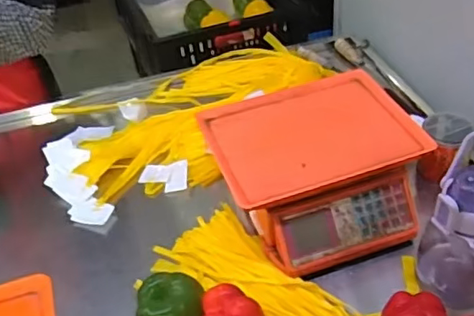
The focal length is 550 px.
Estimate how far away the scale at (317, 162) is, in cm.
84.9
